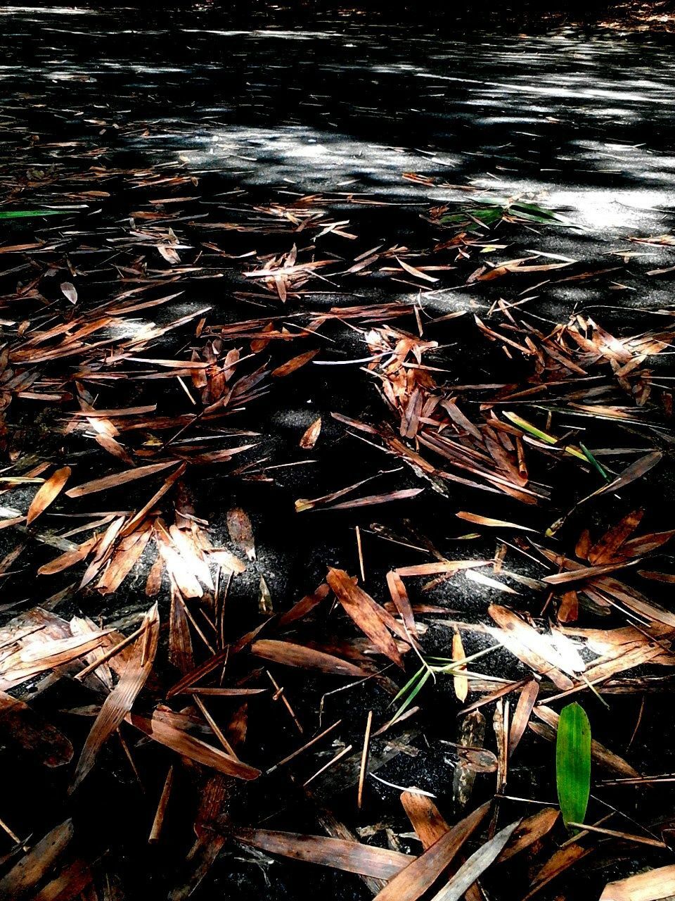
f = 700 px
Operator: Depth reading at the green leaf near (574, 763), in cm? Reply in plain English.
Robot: From where the picture was taken, the green leaf near (574, 763) is about 37.2 cm away.
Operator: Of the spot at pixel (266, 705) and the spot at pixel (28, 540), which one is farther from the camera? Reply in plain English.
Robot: Of the spot at pixel (28, 540) and the spot at pixel (266, 705), the one sitting further away is the spot at pixel (28, 540).
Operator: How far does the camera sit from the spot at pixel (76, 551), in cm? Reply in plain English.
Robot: The estimated depth of the spot at pixel (76, 551) from the camera is 48.9 cm.
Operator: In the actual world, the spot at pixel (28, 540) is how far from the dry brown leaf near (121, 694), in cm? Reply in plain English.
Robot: Straight-line distance, the spot at pixel (28, 540) to the dry brown leaf near (121, 694): 15.5 cm.
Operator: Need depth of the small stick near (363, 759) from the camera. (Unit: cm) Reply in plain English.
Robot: The small stick near (363, 759) appears at a camera distance of 37.8 cm.
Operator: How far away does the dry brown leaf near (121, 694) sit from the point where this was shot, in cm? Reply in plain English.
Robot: The camera is separated from the dry brown leaf near (121, 694) by 40.0 cm.
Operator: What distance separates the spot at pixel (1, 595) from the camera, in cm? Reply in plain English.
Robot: The distance from the camera to the spot at pixel (1, 595) is 45.7 cm.
